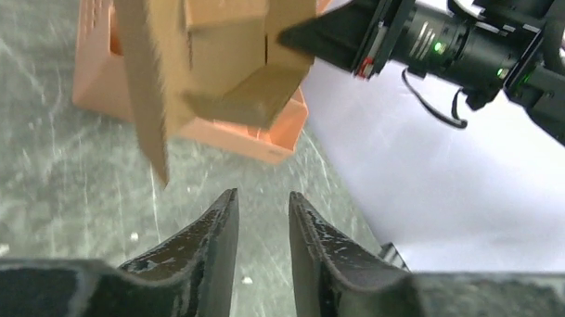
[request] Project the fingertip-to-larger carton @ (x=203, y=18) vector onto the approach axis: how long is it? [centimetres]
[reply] 8.9
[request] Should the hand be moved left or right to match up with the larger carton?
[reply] left
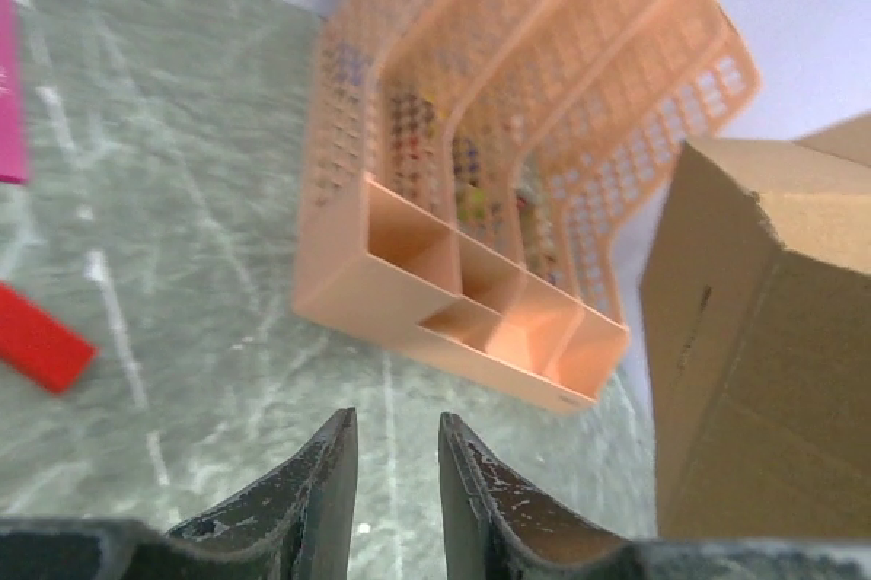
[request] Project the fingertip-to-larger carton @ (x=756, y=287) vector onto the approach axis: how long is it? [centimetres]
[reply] 1.2
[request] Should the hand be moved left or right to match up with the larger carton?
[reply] right
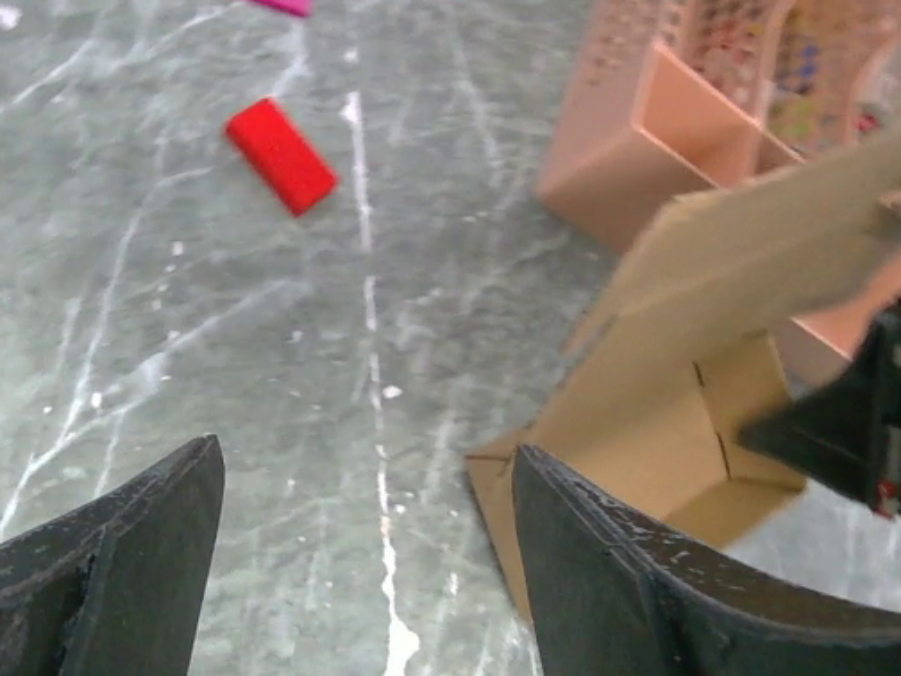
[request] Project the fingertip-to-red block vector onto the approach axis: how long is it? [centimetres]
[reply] 24.0
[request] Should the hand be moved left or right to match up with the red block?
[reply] left
